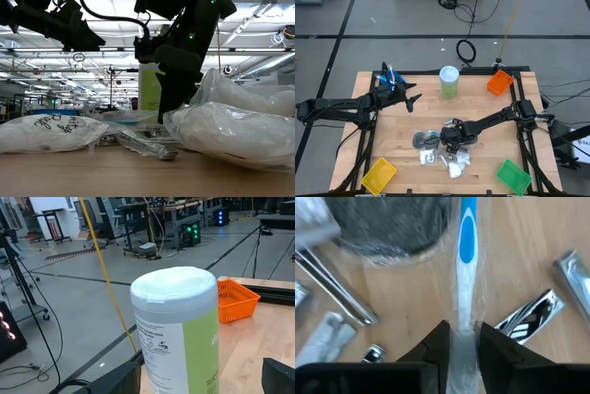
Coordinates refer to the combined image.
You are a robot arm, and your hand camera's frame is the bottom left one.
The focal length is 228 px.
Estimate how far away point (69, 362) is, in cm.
187.1
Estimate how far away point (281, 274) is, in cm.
281.9
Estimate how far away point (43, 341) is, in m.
2.20
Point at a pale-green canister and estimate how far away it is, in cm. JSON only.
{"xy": [178, 349], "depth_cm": 26.6}
